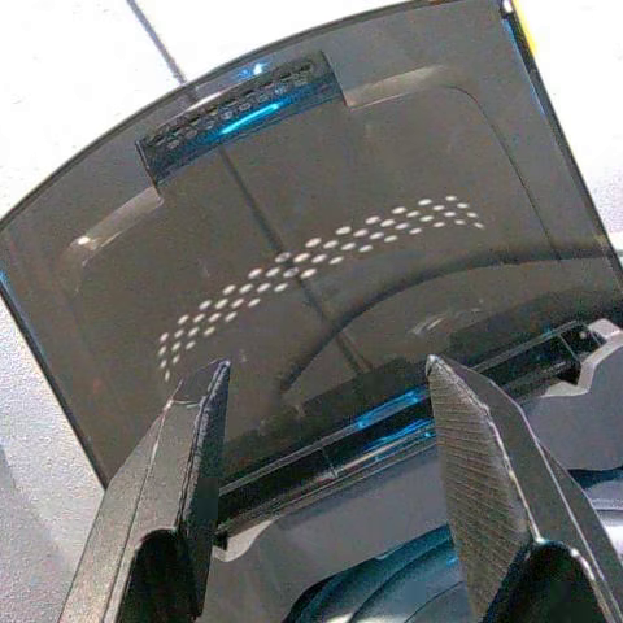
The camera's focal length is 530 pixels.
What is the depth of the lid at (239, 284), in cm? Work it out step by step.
True size ≈ 40.9 cm
Edge pixels: (49, 375), (560, 132)
Size in pixels = √((560 - 49)² + (375 - 132)²) = 566 px
Depth = focal length · true size / size in pixels = 530 · 40.9 / 566 = 38.3 cm
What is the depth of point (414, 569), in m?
0.43
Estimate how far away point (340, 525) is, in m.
0.39
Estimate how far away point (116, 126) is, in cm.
35.8
